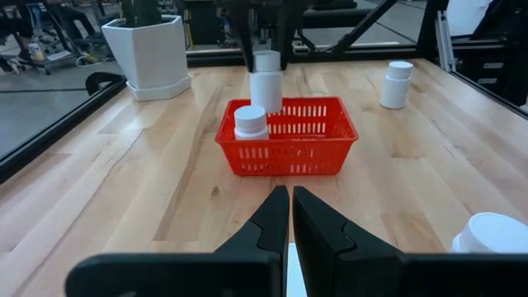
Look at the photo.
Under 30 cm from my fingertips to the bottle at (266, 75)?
Yes
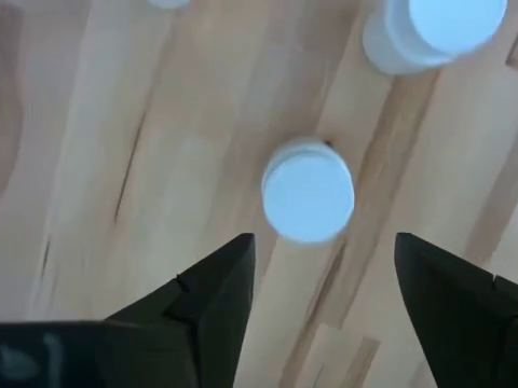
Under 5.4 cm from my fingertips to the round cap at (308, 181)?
Yes
